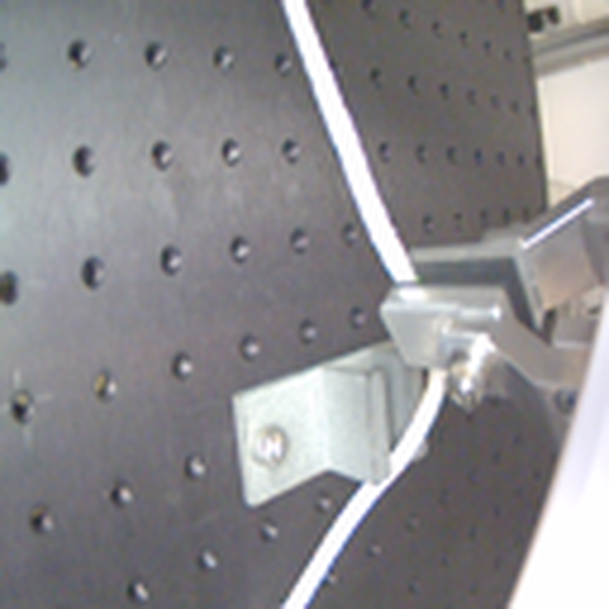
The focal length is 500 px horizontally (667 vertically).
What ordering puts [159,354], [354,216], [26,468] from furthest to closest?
[354,216], [159,354], [26,468]

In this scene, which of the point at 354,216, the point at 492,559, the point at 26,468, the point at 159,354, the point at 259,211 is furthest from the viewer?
the point at 492,559

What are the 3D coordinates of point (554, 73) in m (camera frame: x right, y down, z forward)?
(0.481, -0.326, 0.831)

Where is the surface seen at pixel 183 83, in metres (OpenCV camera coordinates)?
(-0.038, -0.053, 0.153)

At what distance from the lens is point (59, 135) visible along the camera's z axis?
130 millimetres

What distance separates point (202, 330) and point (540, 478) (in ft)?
0.799

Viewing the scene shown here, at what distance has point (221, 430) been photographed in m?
0.160

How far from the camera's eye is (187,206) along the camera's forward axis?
154 millimetres

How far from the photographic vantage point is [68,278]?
13.2 cm

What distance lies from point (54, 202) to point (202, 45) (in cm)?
6.3

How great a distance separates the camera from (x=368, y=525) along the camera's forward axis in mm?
199

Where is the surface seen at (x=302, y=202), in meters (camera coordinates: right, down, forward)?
(0.001, -0.028, 0.181)

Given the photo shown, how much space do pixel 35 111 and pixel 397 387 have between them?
0.453ft

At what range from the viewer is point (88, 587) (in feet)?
0.433

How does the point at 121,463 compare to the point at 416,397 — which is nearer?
the point at 121,463

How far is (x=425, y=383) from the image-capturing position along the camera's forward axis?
220 millimetres

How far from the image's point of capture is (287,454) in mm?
170

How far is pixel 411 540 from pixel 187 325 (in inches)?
5.13

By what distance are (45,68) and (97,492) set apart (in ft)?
0.309

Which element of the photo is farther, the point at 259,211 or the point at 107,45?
the point at 259,211

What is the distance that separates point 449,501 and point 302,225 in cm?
13.1

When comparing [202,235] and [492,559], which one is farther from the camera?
[492,559]

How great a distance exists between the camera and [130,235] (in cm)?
14.3
